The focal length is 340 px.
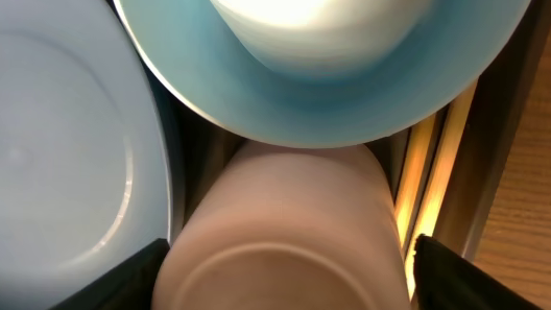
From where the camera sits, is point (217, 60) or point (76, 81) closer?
point (217, 60)

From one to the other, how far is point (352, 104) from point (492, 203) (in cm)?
8.3

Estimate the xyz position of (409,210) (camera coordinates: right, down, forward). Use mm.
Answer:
(58, 24, 146)

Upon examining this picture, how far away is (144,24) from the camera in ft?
0.34

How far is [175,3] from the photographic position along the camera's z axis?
0.360 ft

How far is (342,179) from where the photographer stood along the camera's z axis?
0.10 metres

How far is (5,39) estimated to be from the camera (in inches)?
6.22

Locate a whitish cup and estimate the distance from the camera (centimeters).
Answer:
(285, 261), 7.0 centimeters

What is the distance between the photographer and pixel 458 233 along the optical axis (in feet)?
0.48

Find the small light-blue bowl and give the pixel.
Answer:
(332, 94)

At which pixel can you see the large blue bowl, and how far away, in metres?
[41, 156], 0.167 metres

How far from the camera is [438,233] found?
0.480ft

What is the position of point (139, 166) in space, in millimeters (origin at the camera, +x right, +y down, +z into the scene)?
(-63, 5, 160)

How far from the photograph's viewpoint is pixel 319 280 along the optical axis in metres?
0.07

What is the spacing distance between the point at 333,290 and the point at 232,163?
0.07m

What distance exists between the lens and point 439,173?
0.462ft

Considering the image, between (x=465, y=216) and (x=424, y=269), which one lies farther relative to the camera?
(x=465, y=216)

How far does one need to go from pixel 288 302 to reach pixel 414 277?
0.04m

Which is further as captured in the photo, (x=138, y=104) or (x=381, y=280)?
(x=138, y=104)

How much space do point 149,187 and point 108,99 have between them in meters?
0.04
